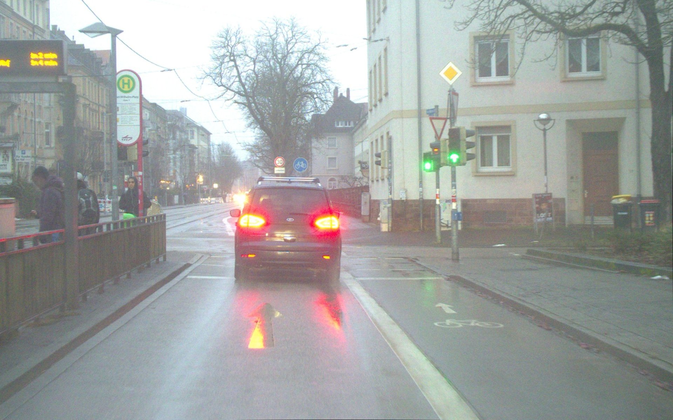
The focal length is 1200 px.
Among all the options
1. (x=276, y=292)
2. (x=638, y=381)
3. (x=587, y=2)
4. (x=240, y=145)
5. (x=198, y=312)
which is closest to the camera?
(x=638, y=381)

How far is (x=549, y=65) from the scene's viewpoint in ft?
129

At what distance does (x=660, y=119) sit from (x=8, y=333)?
3039 cm

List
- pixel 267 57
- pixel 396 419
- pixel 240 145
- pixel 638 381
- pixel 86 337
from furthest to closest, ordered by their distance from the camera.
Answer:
pixel 267 57, pixel 240 145, pixel 86 337, pixel 638 381, pixel 396 419

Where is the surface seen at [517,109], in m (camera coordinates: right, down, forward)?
(6.05, -3.18, 39.70)

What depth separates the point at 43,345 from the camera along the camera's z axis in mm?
11011

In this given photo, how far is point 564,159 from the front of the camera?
1540 inches

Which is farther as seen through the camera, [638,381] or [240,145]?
[240,145]

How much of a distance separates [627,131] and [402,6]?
8.62m

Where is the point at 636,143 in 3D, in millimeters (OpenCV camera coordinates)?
(9648, -1976, 38331)

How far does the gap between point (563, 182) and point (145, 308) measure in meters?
25.6

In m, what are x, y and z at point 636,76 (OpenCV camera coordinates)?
(9.58, -4.08, 38.08)

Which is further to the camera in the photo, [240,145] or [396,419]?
[240,145]

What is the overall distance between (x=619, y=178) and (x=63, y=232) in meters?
27.2

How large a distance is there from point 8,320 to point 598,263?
45.0ft

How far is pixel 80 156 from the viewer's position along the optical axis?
14.1m

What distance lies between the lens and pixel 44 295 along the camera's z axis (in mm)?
12234

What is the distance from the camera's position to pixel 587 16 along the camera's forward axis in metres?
31.8

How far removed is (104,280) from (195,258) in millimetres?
10871

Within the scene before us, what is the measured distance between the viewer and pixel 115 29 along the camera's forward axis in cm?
1901

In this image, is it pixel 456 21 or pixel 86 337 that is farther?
pixel 456 21

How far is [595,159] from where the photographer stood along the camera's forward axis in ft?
129

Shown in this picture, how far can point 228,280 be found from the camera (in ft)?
67.9
